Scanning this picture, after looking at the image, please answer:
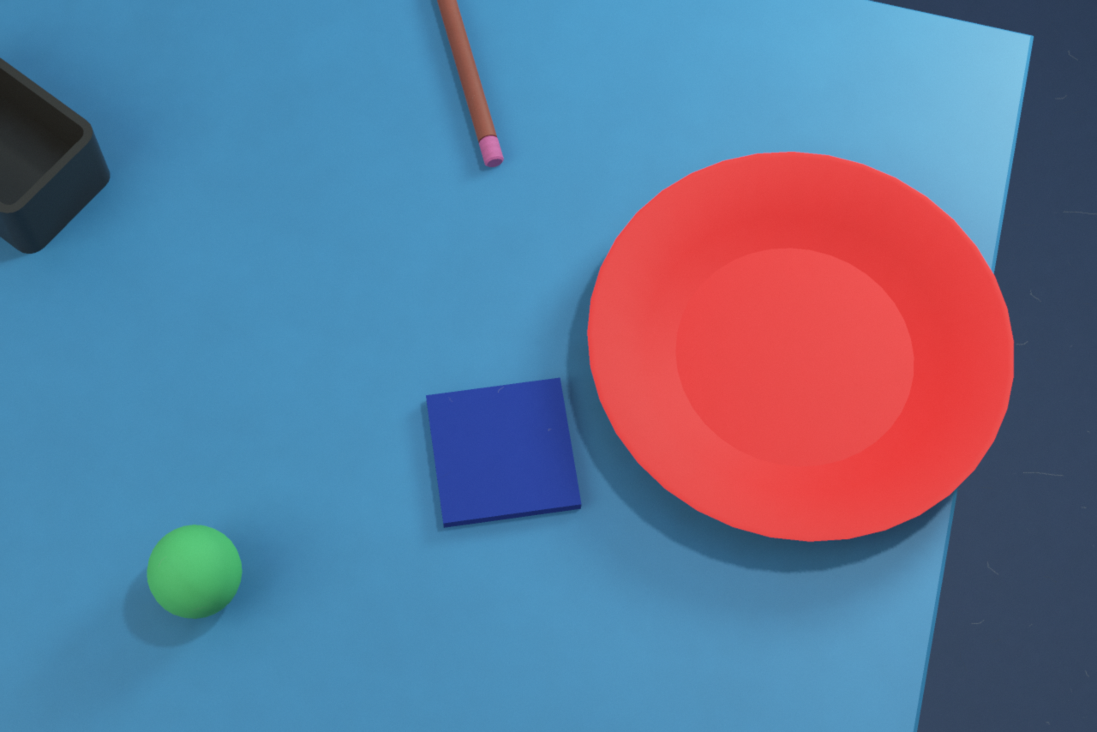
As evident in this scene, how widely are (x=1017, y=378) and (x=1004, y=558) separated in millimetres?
176

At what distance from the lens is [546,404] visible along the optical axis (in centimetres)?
89.2

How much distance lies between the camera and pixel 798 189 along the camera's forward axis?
3.056ft

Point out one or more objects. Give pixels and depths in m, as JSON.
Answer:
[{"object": "plate", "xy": [800, 346], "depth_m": 0.910}]

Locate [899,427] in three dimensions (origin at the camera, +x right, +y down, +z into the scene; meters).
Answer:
(0.171, 0.030, 0.893)

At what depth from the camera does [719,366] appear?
905mm

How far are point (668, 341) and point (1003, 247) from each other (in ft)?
3.033

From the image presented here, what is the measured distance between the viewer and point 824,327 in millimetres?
915

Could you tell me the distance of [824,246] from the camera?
3.056ft

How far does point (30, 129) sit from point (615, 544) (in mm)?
375

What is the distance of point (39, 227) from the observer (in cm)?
91.3

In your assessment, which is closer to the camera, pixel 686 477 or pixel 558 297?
pixel 686 477

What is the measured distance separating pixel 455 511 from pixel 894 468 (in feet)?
0.692

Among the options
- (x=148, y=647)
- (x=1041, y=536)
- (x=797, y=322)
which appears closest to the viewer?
(x=148, y=647)

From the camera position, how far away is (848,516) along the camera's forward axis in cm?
85.9

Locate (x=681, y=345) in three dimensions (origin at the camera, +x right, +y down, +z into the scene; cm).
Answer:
(6.6, -1.0, 90.9)

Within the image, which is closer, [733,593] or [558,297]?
[733,593]

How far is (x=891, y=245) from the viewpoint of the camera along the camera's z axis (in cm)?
92.6
